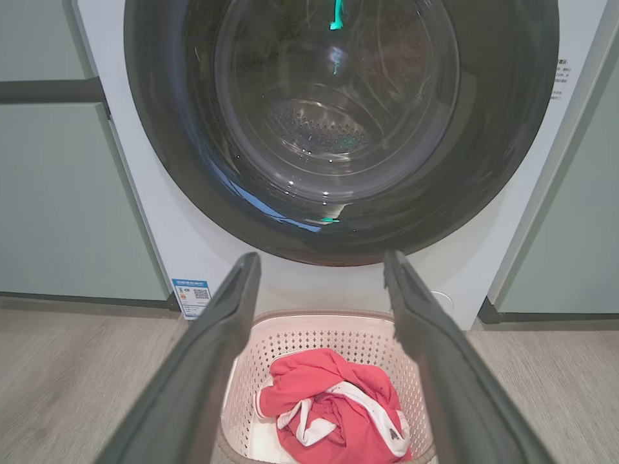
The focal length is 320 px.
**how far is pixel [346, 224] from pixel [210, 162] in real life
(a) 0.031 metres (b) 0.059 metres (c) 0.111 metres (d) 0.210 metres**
d

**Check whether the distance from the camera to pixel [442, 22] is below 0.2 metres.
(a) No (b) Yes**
a

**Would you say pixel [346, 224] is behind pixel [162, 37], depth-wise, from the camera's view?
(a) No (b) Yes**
b

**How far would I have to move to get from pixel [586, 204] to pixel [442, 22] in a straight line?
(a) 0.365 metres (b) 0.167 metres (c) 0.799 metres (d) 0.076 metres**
a

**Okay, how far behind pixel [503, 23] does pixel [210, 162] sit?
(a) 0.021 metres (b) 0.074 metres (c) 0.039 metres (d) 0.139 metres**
d

